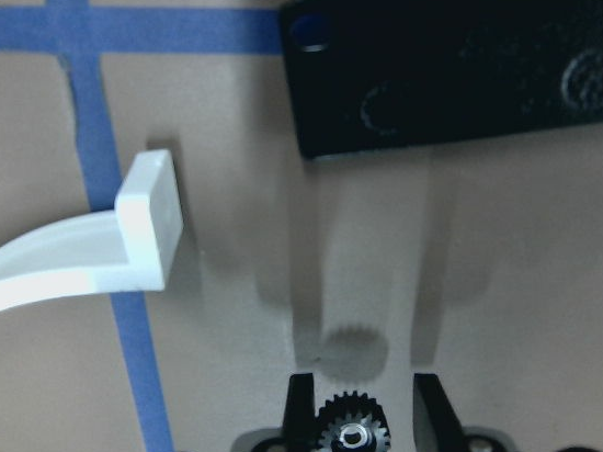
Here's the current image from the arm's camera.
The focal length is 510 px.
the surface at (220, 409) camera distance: 17 cm.
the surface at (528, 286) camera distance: 15 cm.
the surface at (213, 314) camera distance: 16 cm.
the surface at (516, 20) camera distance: 10 cm.
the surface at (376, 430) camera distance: 15 cm.
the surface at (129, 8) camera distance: 11 cm.
